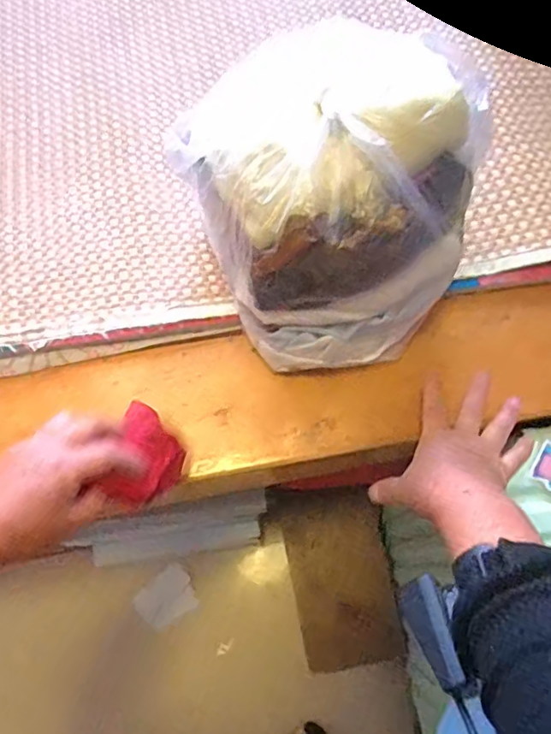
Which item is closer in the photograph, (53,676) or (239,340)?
(239,340)

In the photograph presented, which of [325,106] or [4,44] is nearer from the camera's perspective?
[325,106]

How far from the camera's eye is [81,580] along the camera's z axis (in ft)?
3.483

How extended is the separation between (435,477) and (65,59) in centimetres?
65.9

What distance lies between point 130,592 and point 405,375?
80.6 centimetres

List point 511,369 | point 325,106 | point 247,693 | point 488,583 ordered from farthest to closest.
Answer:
point 247,693
point 511,369
point 325,106
point 488,583

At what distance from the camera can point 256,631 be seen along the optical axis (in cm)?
104.9

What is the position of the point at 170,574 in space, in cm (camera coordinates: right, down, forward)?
(-20.3, 40.3, 106.7)

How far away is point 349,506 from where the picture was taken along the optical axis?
39.57 inches

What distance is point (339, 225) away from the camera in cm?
39.3

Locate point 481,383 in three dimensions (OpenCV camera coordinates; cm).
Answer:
(18.6, 1.5, 49.7)

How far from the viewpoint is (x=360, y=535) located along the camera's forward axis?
3.341ft

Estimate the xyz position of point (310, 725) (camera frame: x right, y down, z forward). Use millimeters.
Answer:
(62, 637, 977)

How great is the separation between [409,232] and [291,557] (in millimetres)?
742

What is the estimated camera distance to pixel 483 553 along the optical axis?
33.0cm

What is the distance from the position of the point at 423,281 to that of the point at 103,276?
312mm

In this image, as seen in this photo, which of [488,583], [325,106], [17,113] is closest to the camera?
[488,583]

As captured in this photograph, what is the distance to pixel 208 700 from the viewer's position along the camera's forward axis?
1.039m

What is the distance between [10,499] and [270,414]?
230mm

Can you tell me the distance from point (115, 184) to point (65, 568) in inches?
30.73

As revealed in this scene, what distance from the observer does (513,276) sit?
1.790ft

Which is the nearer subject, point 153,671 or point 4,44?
point 4,44

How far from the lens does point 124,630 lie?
3.513 ft
